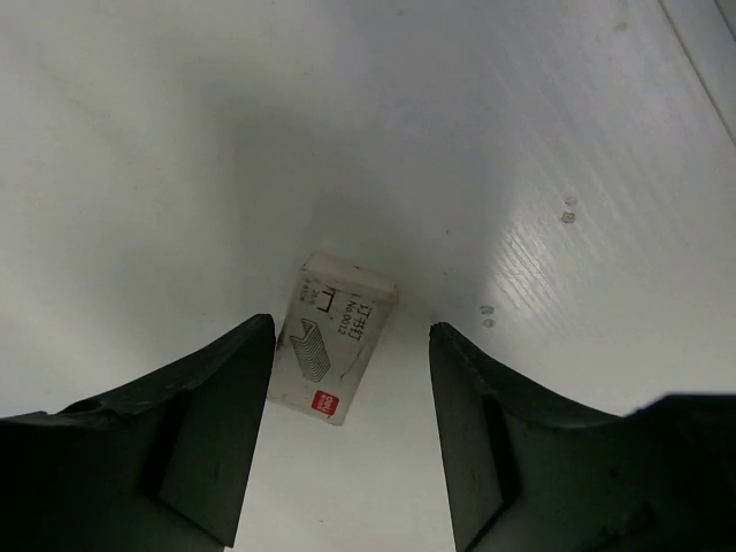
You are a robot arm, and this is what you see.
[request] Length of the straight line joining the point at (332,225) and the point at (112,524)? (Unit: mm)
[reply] 101
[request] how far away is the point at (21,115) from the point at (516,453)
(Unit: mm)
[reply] 173
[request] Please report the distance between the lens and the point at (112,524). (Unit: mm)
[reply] 63
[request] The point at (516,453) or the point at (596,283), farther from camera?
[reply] point at (596,283)
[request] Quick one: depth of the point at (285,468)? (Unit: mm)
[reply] 194
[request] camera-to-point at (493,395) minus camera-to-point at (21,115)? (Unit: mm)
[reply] -60
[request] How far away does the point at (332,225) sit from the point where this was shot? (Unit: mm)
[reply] 146
